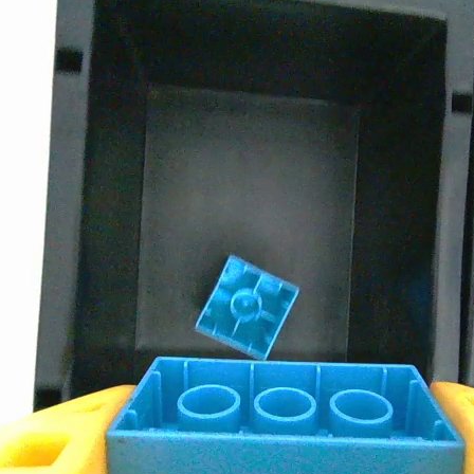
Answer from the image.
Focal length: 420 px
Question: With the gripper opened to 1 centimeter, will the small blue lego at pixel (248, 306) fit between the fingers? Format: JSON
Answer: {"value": false}

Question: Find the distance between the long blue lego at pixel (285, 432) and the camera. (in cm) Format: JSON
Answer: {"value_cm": 8.2}

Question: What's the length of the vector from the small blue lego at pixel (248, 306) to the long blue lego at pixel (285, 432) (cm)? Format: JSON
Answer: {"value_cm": 9.3}

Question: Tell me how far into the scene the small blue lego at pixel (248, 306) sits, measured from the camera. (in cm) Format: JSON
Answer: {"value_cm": 17.3}

